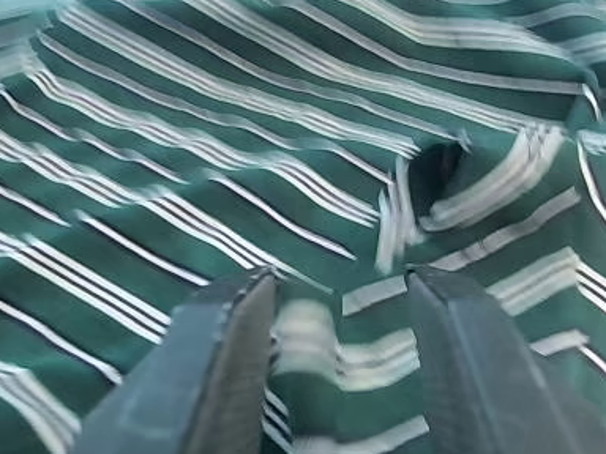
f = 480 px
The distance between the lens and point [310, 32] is 23.1 centimeters.
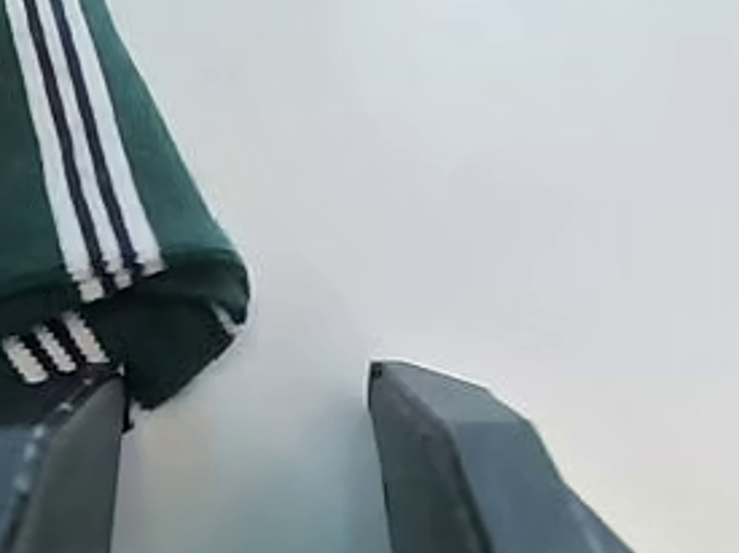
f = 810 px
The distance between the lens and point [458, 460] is 7.0 centimeters.
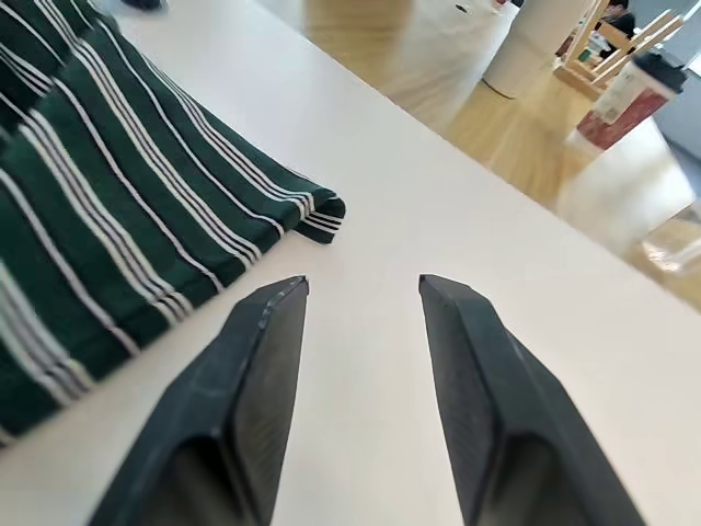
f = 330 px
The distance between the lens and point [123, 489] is 4.5 centimeters.
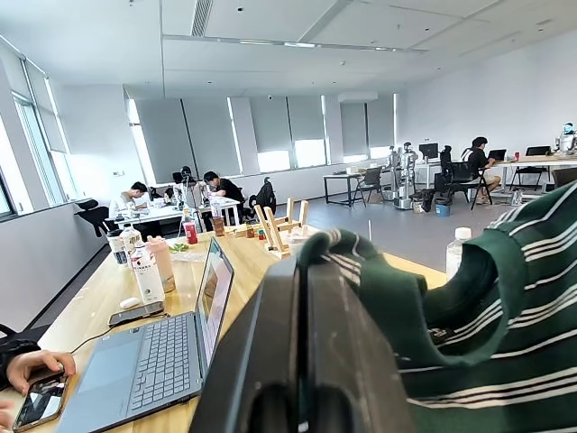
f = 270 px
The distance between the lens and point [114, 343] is 62.0 centimeters.
